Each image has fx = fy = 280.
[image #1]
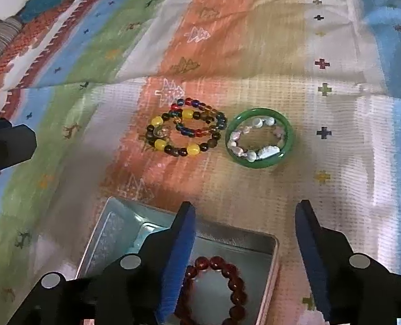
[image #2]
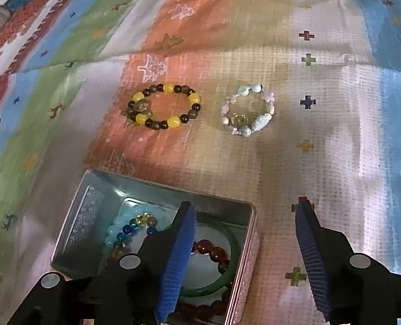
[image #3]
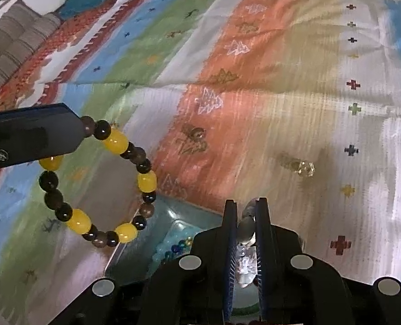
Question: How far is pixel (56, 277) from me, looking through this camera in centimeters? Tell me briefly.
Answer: Depth: 28.0 centimetres.

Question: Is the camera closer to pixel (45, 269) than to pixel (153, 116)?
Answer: Yes.

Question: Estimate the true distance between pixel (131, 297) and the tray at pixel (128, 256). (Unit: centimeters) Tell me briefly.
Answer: 17.2 centimetres

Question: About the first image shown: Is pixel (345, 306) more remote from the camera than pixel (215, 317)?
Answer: No.

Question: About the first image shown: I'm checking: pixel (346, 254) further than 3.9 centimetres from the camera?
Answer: Yes.

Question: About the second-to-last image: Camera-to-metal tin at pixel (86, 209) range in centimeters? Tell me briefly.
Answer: Maybe 22.1 centimetres.

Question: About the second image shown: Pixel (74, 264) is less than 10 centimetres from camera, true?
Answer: No.

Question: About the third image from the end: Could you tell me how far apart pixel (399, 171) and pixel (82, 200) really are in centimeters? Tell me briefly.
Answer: ~34.6 centimetres

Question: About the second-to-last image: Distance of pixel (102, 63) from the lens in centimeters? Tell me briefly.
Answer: About 36.3 centimetres from the camera.

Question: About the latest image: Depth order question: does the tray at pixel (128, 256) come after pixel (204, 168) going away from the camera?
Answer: No.

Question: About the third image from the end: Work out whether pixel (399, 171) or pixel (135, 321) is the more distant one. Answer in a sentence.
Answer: Pixel (399, 171) is further.

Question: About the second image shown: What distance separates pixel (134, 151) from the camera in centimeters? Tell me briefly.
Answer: Somewhere near 29.7 centimetres.

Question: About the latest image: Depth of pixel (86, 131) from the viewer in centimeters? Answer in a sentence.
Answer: Its depth is about 11.3 centimetres.

